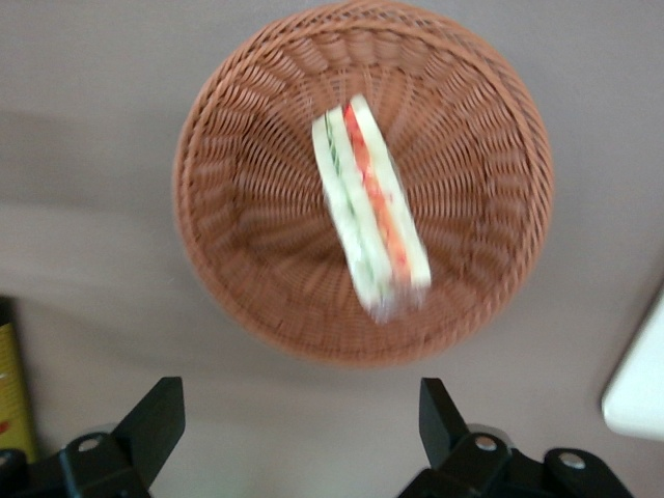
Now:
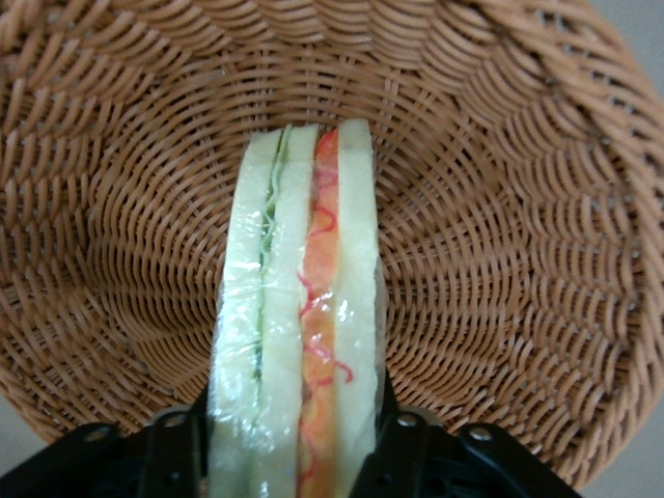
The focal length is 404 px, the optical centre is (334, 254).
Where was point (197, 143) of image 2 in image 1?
[283, 140]
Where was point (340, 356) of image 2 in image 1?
[388, 189]
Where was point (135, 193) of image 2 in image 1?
[258, 180]
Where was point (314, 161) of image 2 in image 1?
[345, 121]
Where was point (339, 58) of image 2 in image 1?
[338, 72]
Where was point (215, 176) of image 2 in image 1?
[297, 153]
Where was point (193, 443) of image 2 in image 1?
on the gripper
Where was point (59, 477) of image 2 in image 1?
on the gripper
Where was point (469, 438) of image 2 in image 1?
on the gripper
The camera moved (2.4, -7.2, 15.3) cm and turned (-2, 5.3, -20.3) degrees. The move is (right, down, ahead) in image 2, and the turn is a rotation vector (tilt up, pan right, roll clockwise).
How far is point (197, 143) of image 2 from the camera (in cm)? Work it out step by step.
Match in image 1: (283, 140)
Lens distortion: small
With the camera's turn undone = (283, 140) rotated by (2, -5.3, 20.3) degrees = (291, 106)
Parallax in x = 291 - 197 = 94 px
Pixels from centre = 291 - 334 = -43 px
Depth = (focal length * move right - pixels from centre * move ahead) / parallax = (404 * 2.4 - (-43) * 15.3) / 94 = (969.6 - (-657.9)) / 94 = 1627.5 / 94 = 17.3 cm
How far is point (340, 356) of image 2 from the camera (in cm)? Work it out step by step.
Match in image 1: (388, 189)
Lens distortion: small
With the camera's turn undone = (388, 189) rotated by (2, -5.3, 20.3) degrees = (373, 192)
Parallax in y = 192 - 356 = -164 px
Pixels from centre = 192 - 254 = -62 px
Depth = (focal length * move down - pixels from centre * move ahead) / parallax = (404 * (-7.2) - (-62) * 15.3) / (-164) = (-2908.8 - (-948.6)) / (-164) = -1960.2 / (-164) = 12.0 cm
